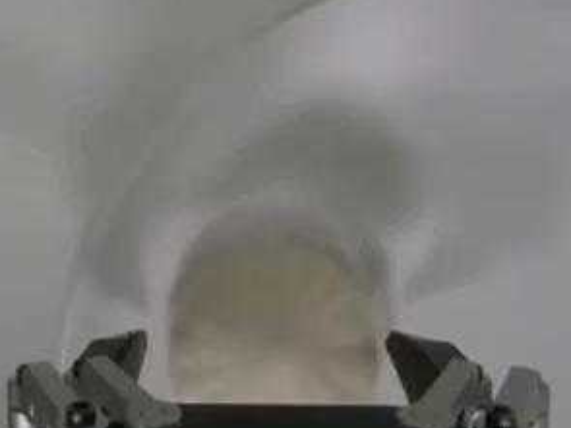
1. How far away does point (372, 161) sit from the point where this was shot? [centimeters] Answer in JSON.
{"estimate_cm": 26.3}
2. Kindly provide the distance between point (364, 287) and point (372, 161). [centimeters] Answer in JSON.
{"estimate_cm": 5.1}
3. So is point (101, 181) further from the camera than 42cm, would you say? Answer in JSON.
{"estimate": false}
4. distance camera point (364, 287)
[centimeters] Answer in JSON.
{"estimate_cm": 26.2}
